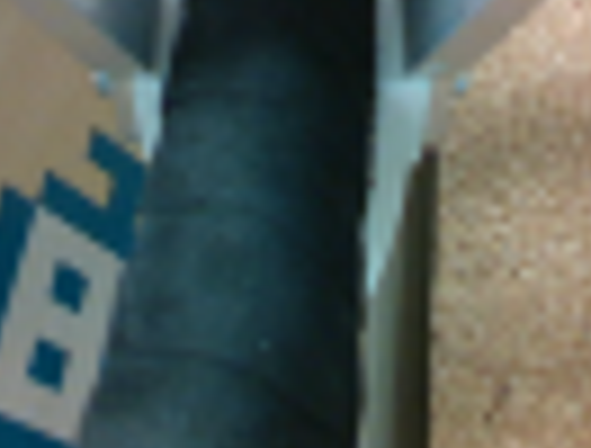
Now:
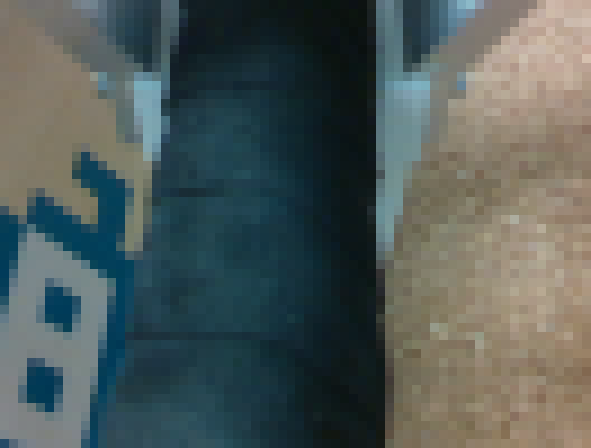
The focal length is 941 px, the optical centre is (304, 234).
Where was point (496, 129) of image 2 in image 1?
out of view
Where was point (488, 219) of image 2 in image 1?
out of view
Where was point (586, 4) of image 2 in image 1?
out of view
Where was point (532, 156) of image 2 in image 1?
out of view
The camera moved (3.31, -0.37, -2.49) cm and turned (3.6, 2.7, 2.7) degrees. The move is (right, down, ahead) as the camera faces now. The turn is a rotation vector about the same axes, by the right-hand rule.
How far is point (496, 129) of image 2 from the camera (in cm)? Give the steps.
Match in image 1: out of view, so can't triangulate
Estimated depth ≈ 28.9 cm
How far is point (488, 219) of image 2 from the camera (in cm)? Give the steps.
Match in image 1: out of view, so can't triangulate
Estimated depth ≈ 27.6 cm
